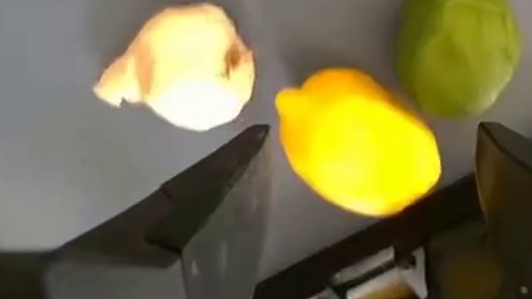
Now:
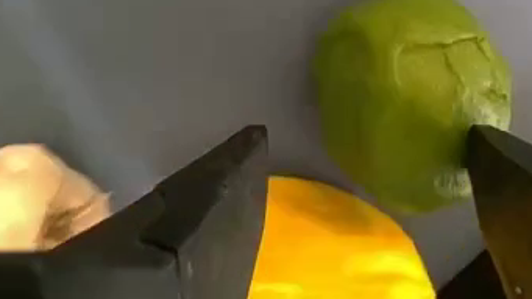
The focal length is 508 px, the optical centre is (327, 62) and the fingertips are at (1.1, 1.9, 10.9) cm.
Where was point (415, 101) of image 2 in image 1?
[451, 37]
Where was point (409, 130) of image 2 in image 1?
[445, 54]
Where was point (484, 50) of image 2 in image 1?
[505, 21]
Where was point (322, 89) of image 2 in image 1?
[403, 24]
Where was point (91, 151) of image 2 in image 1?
[248, 24]
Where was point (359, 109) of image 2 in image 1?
[418, 36]
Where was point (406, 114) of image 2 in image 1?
[444, 43]
